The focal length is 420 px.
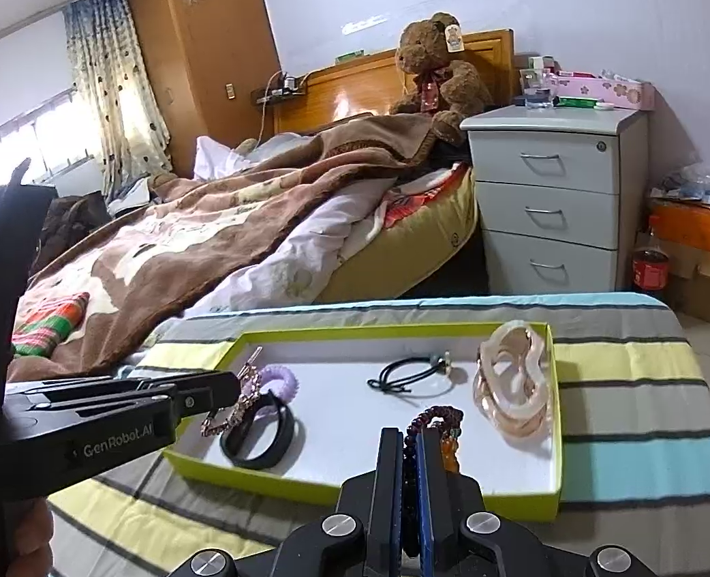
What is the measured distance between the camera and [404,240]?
0.98m

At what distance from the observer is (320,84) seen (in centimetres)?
188.7

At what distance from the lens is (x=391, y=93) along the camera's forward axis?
1621 millimetres

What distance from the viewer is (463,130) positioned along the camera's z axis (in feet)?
3.21

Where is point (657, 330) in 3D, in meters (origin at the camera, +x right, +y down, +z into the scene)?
(0.257, 0.029, 0.289)

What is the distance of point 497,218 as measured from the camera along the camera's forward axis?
106.1 centimetres

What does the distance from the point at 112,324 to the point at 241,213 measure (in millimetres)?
581

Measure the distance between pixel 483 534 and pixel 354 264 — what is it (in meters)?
0.85

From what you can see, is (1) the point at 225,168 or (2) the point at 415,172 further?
(1) the point at 225,168

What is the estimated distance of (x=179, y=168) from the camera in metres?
2.55

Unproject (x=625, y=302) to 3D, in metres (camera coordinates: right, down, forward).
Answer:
(0.251, 0.007, 0.334)

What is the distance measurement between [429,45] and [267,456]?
1.21 metres

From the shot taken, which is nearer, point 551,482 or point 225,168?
point 551,482

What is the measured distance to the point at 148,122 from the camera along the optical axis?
2.40m

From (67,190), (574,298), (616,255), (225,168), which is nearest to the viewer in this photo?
(574,298)

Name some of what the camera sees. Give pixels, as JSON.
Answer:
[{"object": "dark bead bracelet", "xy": [439, 423]}]

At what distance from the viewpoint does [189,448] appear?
304 millimetres

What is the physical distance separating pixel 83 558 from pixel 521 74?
1471 mm
